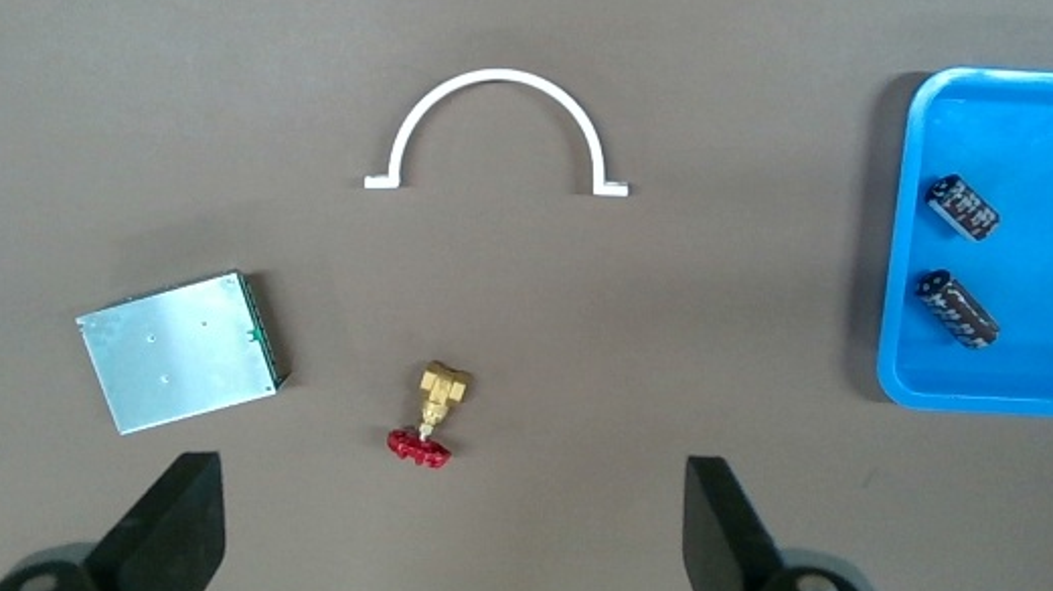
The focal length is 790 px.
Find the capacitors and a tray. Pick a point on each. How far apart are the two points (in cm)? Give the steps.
Capacitors: at (962, 209), depth ≈ 59.0 cm
Tray: at (1043, 318), depth ≈ 62.7 cm
Gap across the image ≈ 12.5 cm
Depth gap = 62.7 - 59.0 = 3.7 cm
Distance = √(gap across the image² + depth gap²) = √(12.5² + 3.7²) = 13.0 cm
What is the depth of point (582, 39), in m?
0.598
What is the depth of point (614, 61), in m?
0.600
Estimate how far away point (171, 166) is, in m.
0.612
